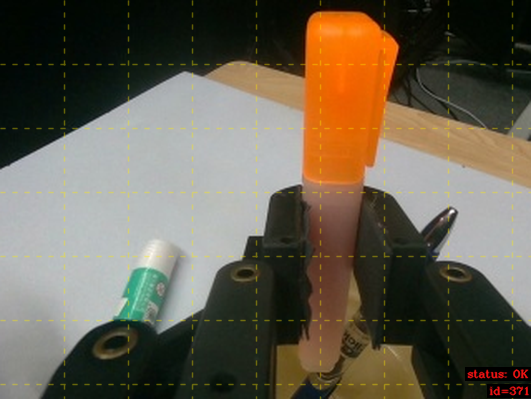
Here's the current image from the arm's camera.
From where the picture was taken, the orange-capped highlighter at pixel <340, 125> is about 3.1 in away.
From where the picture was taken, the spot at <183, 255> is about 11.3 in away.
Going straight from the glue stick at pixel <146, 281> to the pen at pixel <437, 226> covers 7.7 in.
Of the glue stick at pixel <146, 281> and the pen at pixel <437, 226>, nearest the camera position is the pen.
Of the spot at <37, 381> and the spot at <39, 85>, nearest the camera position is the spot at <37, 381>.
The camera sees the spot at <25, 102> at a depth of 36.4 in.
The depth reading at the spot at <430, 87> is 62.0 in.
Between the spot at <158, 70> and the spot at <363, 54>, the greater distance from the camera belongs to the spot at <158, 70>.
